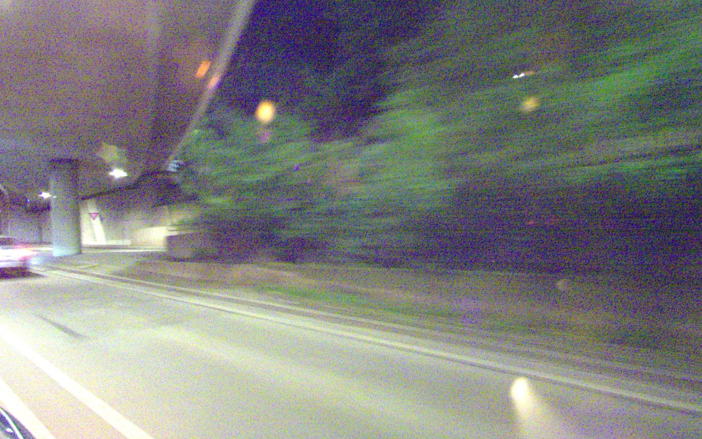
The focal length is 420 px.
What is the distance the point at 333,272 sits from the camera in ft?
26.3

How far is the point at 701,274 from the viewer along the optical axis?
15.6 feet

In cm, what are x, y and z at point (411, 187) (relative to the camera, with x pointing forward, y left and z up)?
(758, -110, 55)

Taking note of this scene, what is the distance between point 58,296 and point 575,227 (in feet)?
37.5

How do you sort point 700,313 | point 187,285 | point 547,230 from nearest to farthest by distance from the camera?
point 700,313, point 547,230, point 187,285

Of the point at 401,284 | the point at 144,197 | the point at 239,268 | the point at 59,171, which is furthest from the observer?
the point at 144,197

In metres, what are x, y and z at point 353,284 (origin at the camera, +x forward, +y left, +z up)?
(7.65, -0.05, -1.15)

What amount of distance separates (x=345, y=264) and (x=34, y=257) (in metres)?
10.5

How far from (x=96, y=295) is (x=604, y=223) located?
1091 cm

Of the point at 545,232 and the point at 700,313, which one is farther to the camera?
the point at 545,232

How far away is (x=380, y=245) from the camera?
7721mm

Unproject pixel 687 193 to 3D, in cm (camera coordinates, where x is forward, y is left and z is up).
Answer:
(527, -421, 32)

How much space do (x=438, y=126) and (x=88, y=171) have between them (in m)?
27.0

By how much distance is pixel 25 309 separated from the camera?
27.7 ft

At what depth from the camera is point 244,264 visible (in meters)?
11.1

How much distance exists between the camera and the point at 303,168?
855 centimetres

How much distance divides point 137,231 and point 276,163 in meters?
29.9

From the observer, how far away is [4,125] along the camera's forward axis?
15.0 meters

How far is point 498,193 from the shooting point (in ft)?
19.9

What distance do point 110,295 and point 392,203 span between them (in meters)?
7.62

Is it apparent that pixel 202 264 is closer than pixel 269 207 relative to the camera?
No

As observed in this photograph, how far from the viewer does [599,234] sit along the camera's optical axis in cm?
608

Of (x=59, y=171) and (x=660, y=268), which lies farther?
(x=59, y=171)
